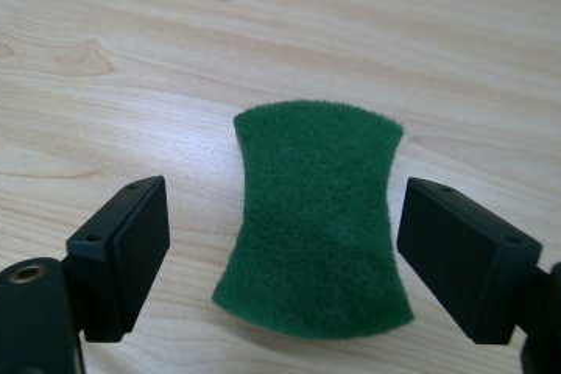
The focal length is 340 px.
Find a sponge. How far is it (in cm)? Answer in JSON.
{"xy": [310, 284], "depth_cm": 12.9}
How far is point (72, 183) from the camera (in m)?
0.178
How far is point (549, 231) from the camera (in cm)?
15.7
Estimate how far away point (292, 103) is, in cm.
15.4
